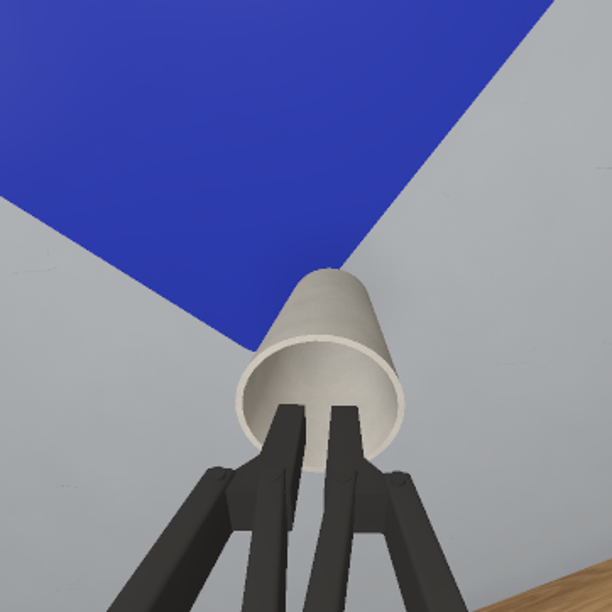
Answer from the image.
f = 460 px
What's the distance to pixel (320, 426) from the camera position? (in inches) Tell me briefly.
Around 9.5 inches.

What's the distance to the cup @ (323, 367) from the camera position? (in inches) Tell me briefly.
Around 11.3 inches.

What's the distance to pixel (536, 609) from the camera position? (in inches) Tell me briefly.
Around 15.4 inches.

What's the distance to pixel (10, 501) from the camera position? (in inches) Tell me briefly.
Around 16.0 inches.

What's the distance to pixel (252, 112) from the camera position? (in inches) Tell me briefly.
Around 10.5 inches.

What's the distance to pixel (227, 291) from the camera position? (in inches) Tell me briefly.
Around 12.2 inches.

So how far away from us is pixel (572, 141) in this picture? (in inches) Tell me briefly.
It's roughly 10.0 inches from the lens.

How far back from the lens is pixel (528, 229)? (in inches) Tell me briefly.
10.9 inches or so.

